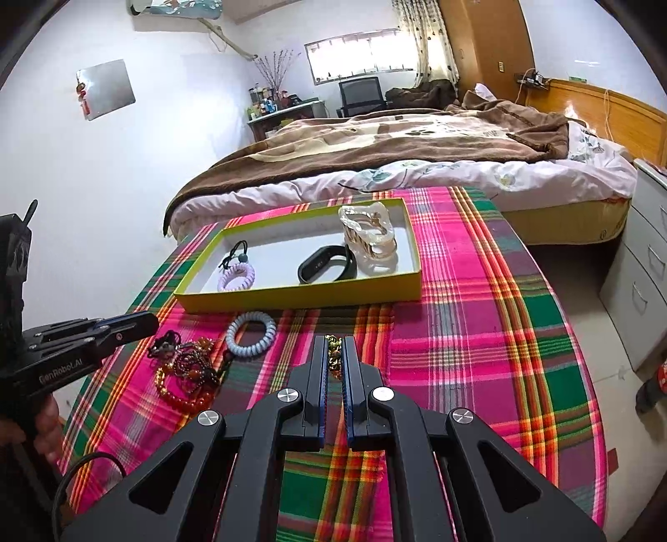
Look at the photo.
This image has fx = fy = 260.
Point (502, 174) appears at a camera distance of 21.4 inches.
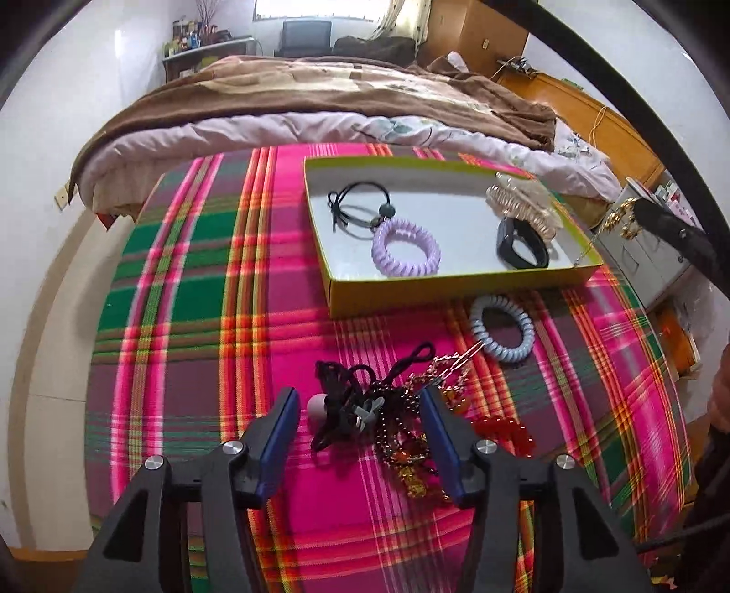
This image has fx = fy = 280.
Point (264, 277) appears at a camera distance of 7.0 inches.
